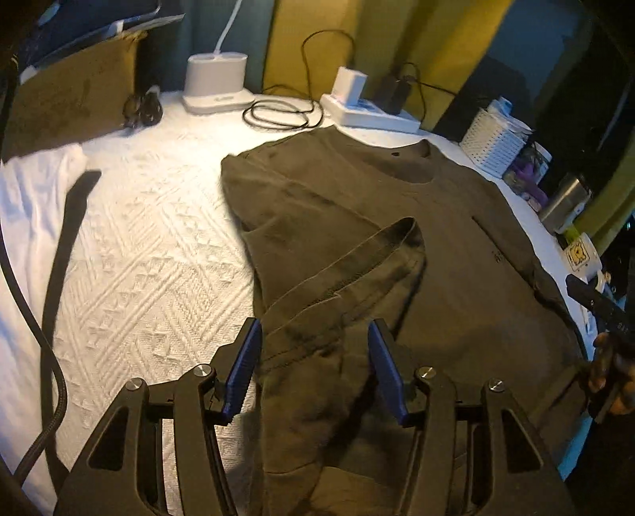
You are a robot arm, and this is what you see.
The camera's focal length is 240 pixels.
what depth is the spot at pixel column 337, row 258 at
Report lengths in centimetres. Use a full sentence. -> Along the camera's viewing axis, the spot at pixel column 337, row 258 is 15.7 cm out.
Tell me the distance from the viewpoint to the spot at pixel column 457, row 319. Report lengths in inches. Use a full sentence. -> The spot at pixel column 457, row 319 appears at a camera distance of 6.4 in.
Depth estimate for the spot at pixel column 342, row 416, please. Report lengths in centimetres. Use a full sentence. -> The z-distance from the camera to the spot at pixel column 342, row 416 is 10.5 cm.
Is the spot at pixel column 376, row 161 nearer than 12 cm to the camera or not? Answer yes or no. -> No.
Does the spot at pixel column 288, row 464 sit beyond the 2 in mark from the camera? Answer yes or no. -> Yes.
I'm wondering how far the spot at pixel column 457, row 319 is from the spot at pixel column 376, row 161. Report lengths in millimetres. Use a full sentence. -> The spot at pixel column 457, row 319 lies at a distance from the spot at pixel column 376, row 161 of about 192 mm.
